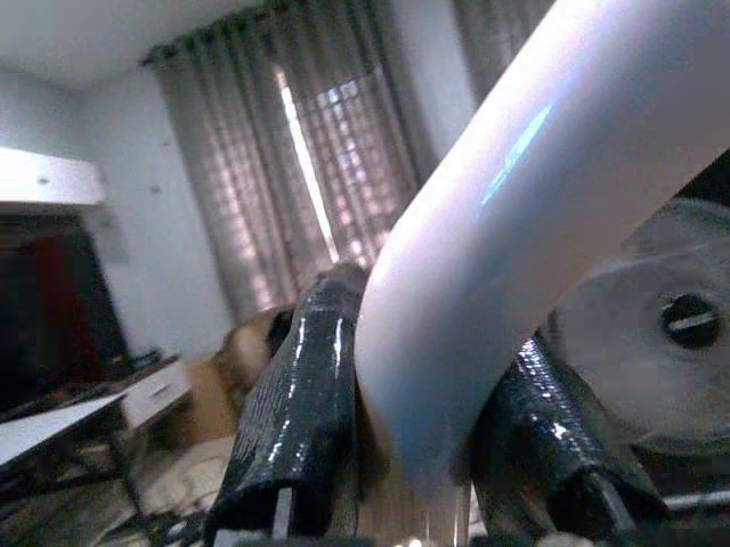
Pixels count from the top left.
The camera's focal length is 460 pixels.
How far is the point at 363,365 from where the picture was taken in centimeters? Say it as you would aloud. -> six centimetres
From the camera, how far is the point at 415,390 in centimeters? Say it as you would aloud. -> six centimetres
How far away from the viewer does the point at 408,430 sit in centimeters? Say it as you would aloud. -> six centimetres
Does the gap between the lens and the point at 340,354 exceed 10 centimetres? Write 1 for yes and 0 for no. -> 0
